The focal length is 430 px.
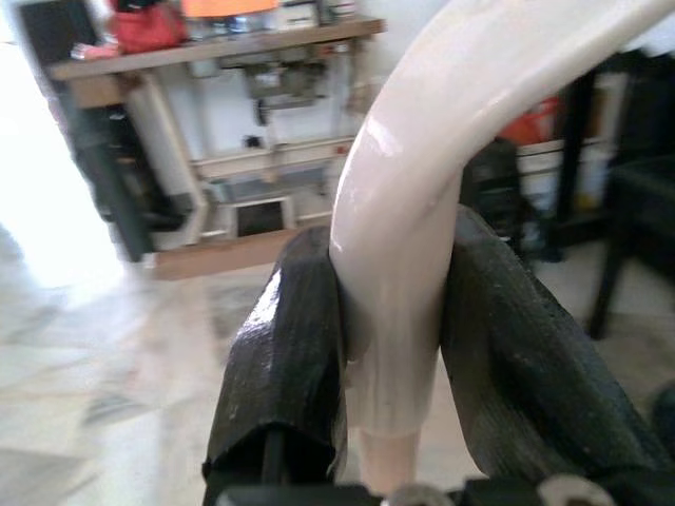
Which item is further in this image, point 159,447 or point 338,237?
point 159,447

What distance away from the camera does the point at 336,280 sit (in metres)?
0.075

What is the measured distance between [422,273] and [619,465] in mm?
52

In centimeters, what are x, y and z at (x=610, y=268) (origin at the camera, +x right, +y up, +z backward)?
(59.1, -4.6, -92.8)

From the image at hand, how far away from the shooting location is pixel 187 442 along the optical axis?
934 mm

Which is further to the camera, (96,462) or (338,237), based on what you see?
(96,462)

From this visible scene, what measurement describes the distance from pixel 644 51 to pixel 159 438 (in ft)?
4.290

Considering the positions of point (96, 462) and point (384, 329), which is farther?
point (96, 462)

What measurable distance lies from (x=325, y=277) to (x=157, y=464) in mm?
1017

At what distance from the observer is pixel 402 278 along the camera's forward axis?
69mm

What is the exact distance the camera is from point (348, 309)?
77 mm

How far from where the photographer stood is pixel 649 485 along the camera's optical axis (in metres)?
0.108

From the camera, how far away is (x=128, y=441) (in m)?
0.952

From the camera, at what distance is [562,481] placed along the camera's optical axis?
78 mm

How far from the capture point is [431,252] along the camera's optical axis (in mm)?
68

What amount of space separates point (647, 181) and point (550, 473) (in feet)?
3.217

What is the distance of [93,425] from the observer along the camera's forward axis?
3.283 feet

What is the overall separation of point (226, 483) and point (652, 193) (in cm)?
101.2

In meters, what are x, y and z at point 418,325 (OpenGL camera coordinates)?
(0.014, -0.014, -0.077)

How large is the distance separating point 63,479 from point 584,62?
1156mm

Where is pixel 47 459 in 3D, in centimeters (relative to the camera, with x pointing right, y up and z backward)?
(-64.0, -46.8, -94.3)
